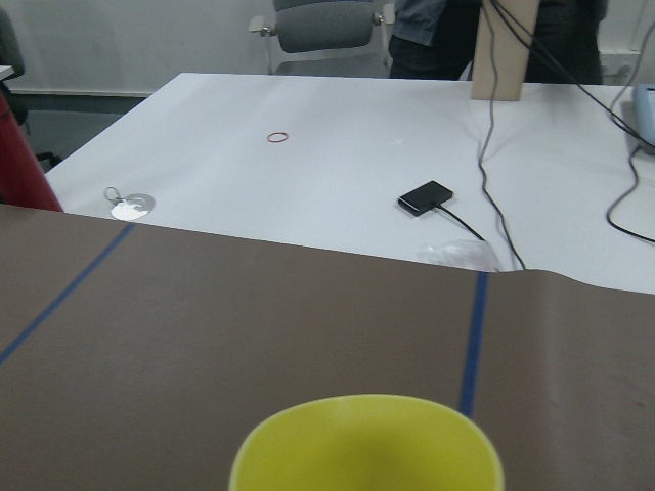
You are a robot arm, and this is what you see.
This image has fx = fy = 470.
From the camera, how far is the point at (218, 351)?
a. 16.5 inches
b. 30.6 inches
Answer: a
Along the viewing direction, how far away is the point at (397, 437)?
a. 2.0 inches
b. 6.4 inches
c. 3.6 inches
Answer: b
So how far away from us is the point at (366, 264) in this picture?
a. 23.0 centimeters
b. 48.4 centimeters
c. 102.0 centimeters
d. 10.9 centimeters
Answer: b
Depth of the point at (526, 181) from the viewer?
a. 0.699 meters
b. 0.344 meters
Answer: a
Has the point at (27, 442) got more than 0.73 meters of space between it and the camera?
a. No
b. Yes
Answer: a
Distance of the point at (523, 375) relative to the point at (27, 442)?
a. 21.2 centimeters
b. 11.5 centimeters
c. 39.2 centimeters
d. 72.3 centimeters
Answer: c
